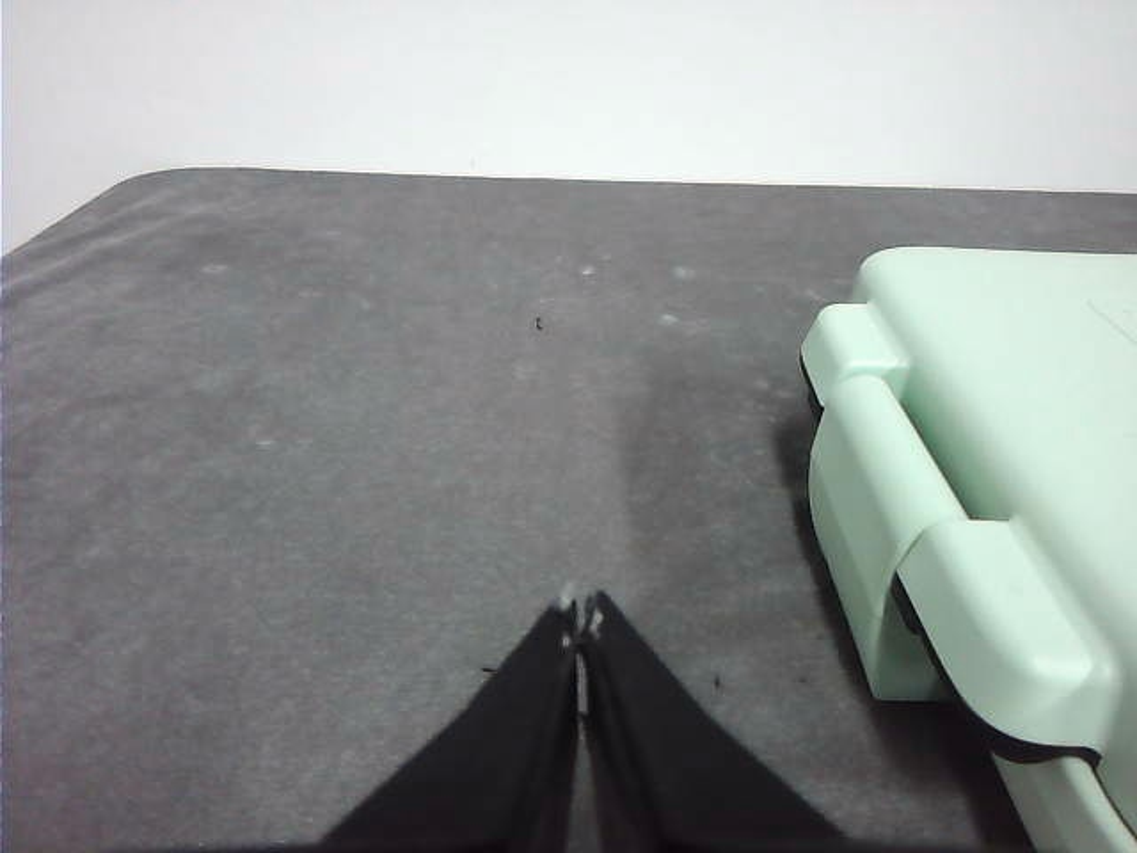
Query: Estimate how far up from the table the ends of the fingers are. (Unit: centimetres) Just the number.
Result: 11.5
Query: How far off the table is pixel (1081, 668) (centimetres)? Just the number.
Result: 7.8
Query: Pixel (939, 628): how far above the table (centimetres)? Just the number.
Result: 6.4
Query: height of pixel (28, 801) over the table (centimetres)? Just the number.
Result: 0.0
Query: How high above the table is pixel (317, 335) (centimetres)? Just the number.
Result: 0.0
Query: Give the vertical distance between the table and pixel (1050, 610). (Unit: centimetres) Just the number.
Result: 7.9
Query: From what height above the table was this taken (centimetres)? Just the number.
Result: 20.8
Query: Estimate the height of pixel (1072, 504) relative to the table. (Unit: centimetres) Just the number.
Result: 8.7
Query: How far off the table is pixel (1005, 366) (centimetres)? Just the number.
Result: 8.8
